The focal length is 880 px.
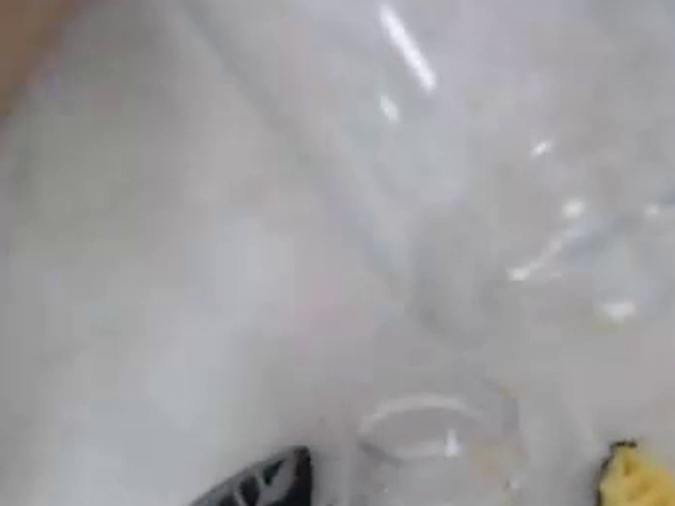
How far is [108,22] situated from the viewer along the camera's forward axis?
10.8 cm

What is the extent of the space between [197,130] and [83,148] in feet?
0.047

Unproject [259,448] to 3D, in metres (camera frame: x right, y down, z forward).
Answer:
(-0.011, 0.028, 0.126)

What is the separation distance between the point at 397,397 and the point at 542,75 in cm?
4.7

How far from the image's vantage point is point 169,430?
0.126 m

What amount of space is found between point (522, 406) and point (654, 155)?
0.038 meters

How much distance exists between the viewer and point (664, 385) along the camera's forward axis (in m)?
0.120

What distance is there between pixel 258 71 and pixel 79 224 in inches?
1.19

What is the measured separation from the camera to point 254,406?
123 mm

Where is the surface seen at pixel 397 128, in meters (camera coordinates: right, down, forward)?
(0.008, -0.016, 0.114)

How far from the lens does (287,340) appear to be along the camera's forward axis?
12.0 cm

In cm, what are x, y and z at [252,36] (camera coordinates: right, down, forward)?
(-1.0, -2.5, 10.9)

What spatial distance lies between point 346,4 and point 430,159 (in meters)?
0.021

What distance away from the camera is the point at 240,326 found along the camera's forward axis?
0.120 meters

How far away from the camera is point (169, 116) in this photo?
111mm

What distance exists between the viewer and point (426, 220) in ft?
0.382

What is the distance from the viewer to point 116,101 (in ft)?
0.365

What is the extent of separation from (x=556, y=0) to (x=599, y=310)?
0.131 ft
